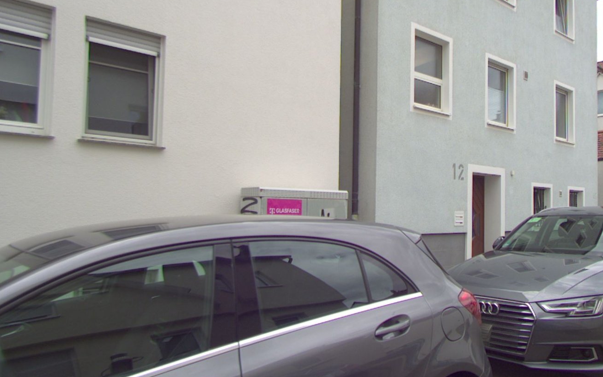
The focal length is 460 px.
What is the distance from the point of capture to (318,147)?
6.85m

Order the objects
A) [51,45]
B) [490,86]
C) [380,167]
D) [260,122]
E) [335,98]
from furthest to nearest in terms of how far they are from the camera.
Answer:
[490,86] > [380,167] > [335,98] > [260,122] > [51,45]

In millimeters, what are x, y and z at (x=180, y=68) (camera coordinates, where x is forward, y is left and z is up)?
(5649, 1443, 1388)

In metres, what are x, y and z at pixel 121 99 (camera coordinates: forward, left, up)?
(5.46, 2.05, 0.99)

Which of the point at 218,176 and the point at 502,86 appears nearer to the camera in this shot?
the point at 218,176

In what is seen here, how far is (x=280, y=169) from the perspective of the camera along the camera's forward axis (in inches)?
253

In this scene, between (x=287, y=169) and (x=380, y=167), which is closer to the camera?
(x=287, y=169)

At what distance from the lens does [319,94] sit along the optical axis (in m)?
6.85

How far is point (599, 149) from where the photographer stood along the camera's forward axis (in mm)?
12519

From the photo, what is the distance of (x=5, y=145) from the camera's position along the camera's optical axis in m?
4.63

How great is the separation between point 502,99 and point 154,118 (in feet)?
25.8

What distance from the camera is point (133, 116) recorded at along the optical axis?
555 centimetres

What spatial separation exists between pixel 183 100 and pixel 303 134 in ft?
5.95

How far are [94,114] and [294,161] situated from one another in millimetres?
2572

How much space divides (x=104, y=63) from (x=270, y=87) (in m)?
2.04

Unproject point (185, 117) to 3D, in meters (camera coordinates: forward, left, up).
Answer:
(5.68, 1.39, 0.83)

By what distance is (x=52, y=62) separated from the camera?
496cm

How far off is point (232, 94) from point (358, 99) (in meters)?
2.58

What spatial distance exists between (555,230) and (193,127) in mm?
4815

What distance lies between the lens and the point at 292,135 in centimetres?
658

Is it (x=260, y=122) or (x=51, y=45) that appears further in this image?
(x=260, y=122)

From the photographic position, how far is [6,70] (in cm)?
492

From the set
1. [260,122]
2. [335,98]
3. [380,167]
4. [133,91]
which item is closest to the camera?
[133,91]
